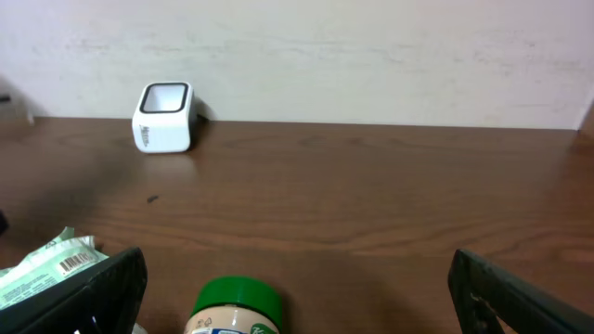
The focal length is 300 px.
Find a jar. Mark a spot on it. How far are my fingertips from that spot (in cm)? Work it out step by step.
Where the fingertips would meet: pixel (293, 276), depth ≈ 9.5 cm
Jar: pixel (238, 309), depth ≈ 19.3 cm
Ahead = object depth − fingertip depth = 19.3 − 9.5 = 9.8 cm
Right of the fingertips ≈ -3.6 cm
Down from the fingertips ≈ 5.8 cm
Total distance = √(ahead² + right² + down²) = √(9.8² + (-3.6)² + 5.8²) = 11.9 cm
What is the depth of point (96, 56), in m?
0.566
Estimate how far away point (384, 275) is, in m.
0.298
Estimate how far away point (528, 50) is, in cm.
53.0
